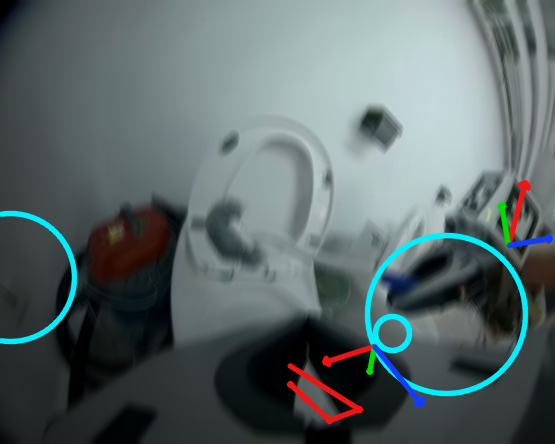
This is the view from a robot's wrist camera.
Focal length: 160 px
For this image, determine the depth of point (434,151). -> The camera is 790 millimeters from point (434,151).
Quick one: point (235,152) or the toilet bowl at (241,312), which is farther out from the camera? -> I think the toilet bowl at (241,312).
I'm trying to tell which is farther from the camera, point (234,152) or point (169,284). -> It's point (169,284).
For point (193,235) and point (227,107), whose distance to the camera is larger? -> The more distant is point (227,107).
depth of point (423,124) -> Point (423,124) sits about 675 millimeters away.
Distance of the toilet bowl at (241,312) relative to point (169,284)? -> 277 millimeters or so.
